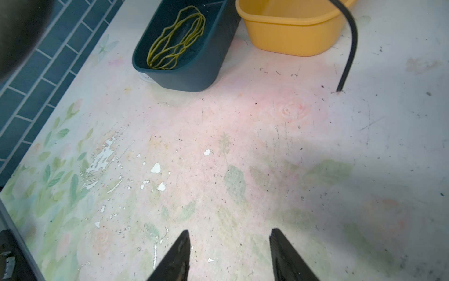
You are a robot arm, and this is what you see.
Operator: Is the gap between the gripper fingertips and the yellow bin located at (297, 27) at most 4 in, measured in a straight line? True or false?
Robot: false
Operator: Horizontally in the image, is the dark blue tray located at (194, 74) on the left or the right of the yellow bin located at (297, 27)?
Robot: left
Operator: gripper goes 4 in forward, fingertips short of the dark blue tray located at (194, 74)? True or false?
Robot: true
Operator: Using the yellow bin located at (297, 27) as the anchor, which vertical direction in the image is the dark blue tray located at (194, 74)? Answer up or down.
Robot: down
